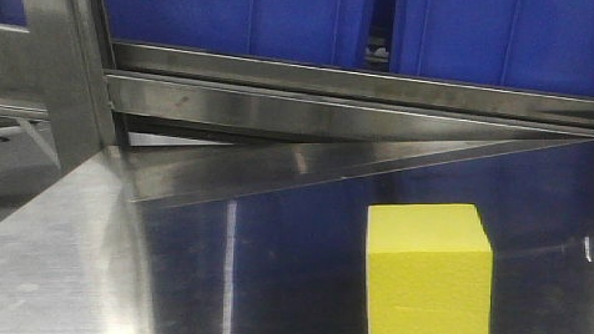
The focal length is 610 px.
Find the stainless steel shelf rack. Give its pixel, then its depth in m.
(74, 117), 0.658 m
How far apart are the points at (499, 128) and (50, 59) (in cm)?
48.6
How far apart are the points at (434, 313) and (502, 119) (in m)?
0.46
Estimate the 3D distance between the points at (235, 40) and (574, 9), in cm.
39.6
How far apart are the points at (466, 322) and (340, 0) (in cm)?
52.9
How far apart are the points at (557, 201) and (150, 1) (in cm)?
54.3
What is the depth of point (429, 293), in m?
0.29
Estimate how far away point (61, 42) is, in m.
0.63
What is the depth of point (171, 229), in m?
0.83
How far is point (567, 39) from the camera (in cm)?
70.7
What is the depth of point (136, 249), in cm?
75.5
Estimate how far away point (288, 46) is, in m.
0.74
